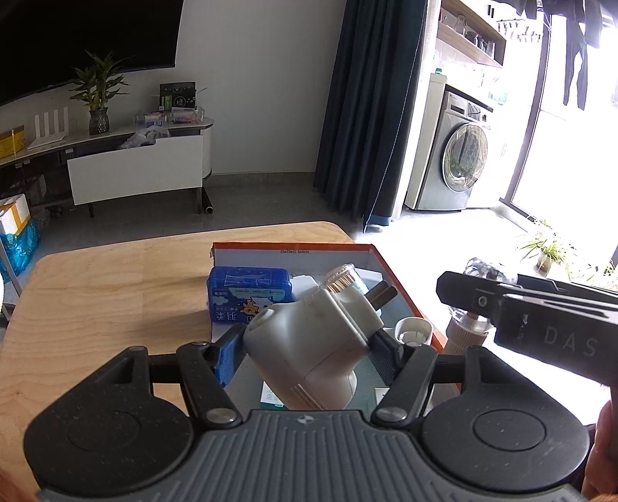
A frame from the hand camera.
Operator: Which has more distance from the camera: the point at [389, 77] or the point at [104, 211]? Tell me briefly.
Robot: The point at [104, 211] is farther.
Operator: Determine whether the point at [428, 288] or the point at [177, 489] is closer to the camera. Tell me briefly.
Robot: the point at [177, 489]
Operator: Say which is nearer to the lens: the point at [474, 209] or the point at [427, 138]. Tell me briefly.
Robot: The point at [427, 138], by the look of it.
